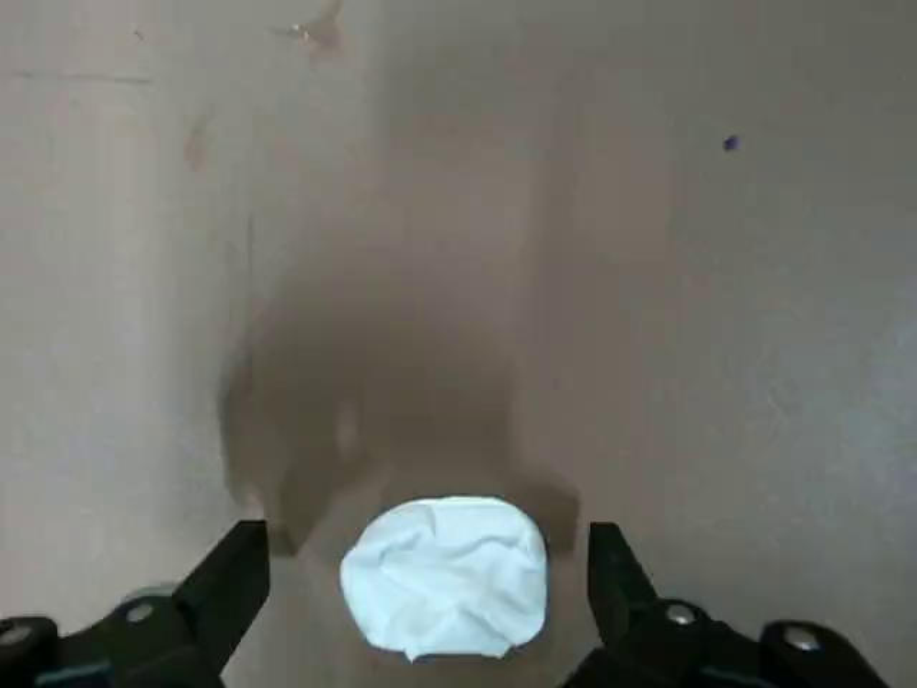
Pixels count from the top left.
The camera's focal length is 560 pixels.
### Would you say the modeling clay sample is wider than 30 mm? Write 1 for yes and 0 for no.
1

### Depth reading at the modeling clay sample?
134 mm.

